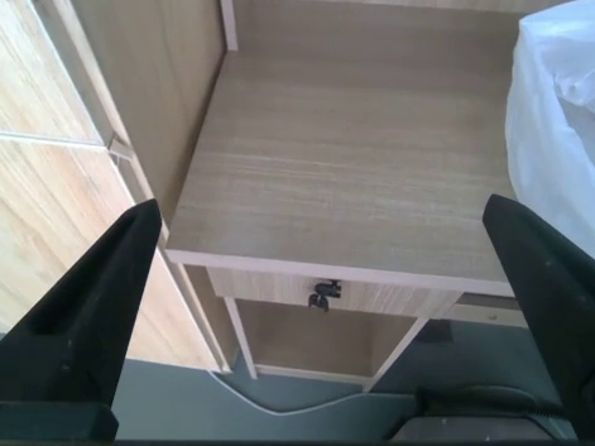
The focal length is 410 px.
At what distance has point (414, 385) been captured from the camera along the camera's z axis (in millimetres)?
1004

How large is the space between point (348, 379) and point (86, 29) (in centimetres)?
86.7

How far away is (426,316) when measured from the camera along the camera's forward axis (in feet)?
1.722

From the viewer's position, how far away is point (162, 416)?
945mm

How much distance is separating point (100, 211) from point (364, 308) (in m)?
0.324

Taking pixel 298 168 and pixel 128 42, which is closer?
pixel 128 42

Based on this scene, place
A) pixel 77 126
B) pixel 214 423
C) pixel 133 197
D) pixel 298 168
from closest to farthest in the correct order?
pixel 77 126
pixel 133 197
pixel 298 168
pixel 214 423

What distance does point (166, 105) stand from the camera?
1.360 ft

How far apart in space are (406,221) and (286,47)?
31.4cm

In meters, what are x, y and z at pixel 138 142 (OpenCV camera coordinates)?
(-0.141, -0.071, 0.364)

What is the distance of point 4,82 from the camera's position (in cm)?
28.6

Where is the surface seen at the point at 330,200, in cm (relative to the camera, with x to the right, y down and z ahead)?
(3.4, -2.3, 44.1)

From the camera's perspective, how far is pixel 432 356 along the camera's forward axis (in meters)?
1.043

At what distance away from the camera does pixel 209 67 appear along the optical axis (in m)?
0.525

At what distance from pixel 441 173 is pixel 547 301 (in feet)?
1.259

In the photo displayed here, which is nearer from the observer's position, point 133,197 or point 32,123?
point 32,123

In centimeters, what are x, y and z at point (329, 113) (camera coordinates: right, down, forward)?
(3.8, -13.4, 51.3)

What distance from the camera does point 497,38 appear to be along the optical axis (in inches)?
24.27

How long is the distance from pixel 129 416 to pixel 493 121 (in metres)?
0.951

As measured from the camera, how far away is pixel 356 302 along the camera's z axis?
0.504m

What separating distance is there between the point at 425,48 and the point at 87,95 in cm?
46.8

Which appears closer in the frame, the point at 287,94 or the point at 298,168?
the point at 298,168

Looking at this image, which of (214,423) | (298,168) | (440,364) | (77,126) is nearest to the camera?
(77,126)
